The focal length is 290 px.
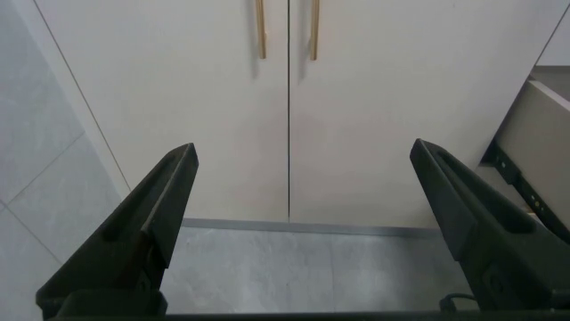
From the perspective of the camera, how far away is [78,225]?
616 millimetres

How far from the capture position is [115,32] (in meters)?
0.479

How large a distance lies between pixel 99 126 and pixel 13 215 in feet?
0.717

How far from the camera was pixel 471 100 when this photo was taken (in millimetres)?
530

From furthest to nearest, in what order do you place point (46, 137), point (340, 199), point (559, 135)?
point (340, 199) > point (46, 137) > point (559, 135)

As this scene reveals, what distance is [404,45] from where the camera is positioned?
0.472m

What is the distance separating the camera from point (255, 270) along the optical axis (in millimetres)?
824

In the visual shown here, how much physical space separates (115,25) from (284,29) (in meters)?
0.277

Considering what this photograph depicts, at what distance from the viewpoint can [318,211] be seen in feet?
2.541

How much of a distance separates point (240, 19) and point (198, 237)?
2.186 ft

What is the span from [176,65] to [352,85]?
1.034ft

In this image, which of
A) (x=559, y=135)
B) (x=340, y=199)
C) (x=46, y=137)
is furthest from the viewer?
(x=340, y=199)

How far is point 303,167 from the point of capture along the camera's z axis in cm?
66.5

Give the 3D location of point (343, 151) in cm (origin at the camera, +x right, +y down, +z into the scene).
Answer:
(13.1, -2.8, 62.8)

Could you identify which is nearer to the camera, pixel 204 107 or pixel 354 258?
pixel 204 107

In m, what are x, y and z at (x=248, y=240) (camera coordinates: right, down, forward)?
(-0.106, 0.234, 0.894)

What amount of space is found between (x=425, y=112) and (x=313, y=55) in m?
0.250

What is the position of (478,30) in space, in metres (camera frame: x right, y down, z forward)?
(0.310, -0.210, 0.450)

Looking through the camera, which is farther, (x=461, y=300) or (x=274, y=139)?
(x=461, y=300)

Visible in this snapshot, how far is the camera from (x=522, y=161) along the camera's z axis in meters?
0.520

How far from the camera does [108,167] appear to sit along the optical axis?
68.6 cm

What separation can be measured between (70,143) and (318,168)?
0.521 meters
